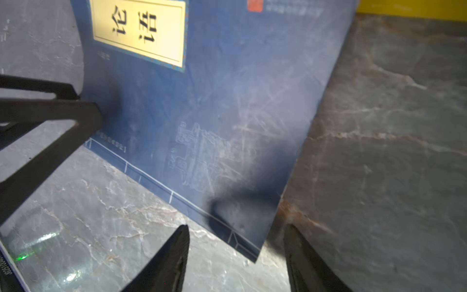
How far to the left or right of where the gripper is pointing is the pale-yellow label, in inches? Format: JSON Use signs: + is right.

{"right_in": -2.4}

What's the remaining forward stroke to the pale-yellow label, in inches? Format: JSON

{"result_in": 2.4}

